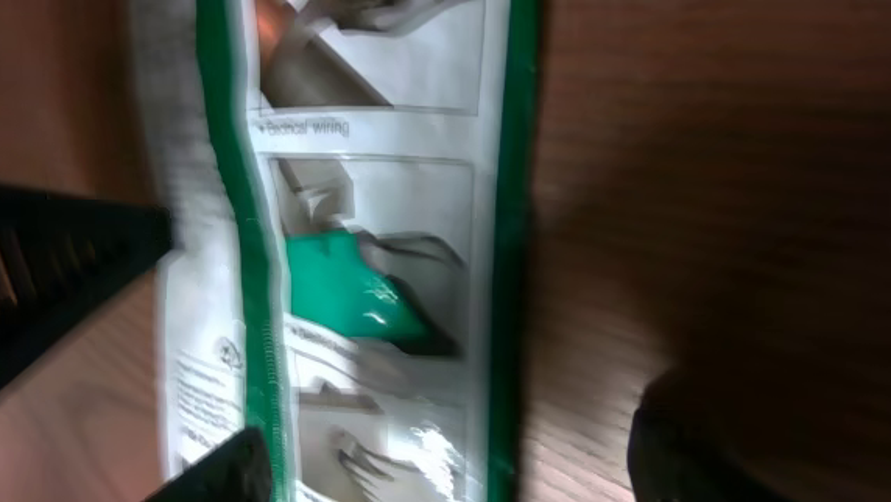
tool tip to the packet @ <327, 106> (cm) ... 8
